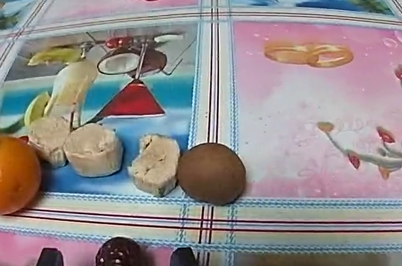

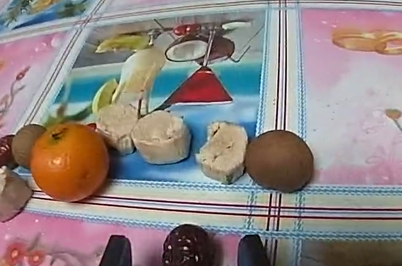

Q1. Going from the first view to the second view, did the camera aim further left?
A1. yes

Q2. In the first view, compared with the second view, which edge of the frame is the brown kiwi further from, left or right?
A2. right

